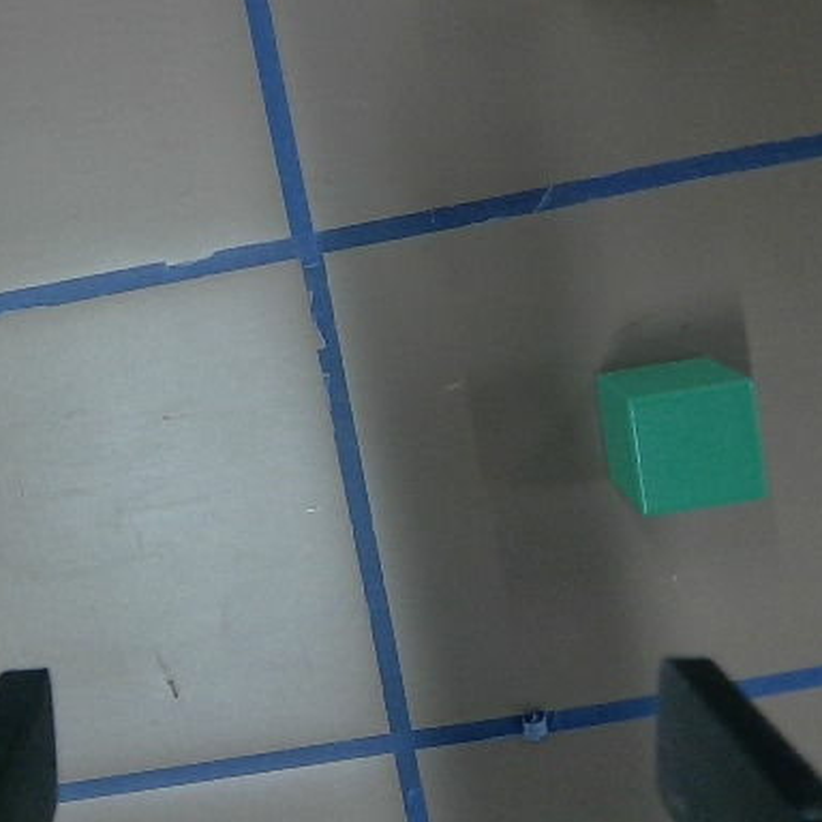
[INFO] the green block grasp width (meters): 0.060
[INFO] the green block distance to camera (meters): 0.387
